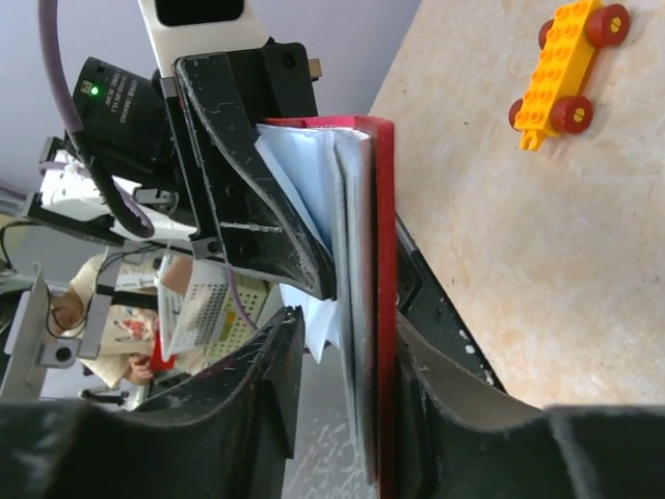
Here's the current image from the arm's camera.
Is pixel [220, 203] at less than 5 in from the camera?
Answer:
no
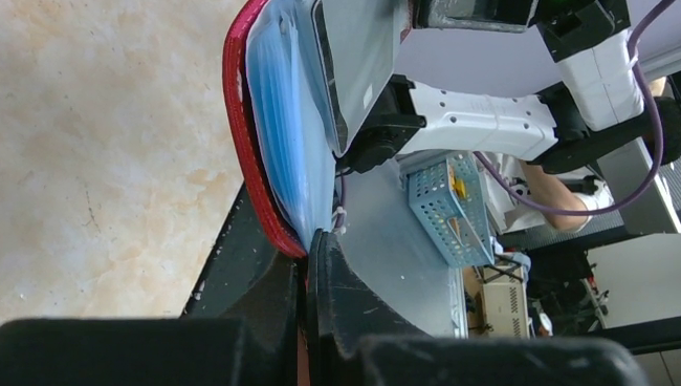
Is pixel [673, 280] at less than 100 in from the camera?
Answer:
no
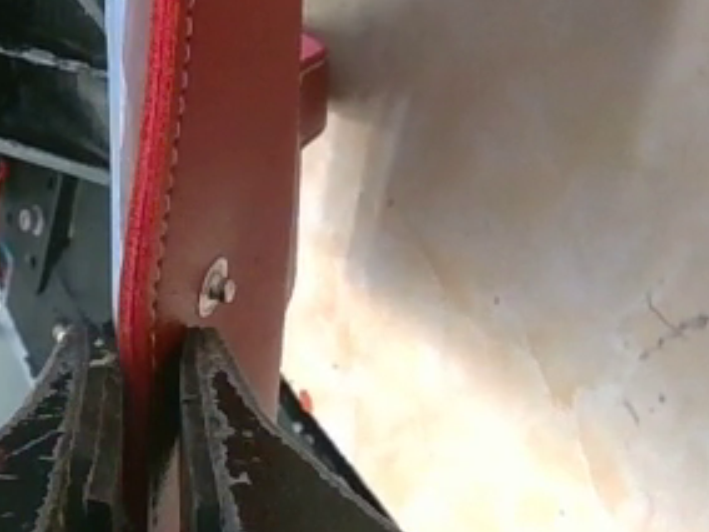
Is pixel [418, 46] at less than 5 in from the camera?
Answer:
no
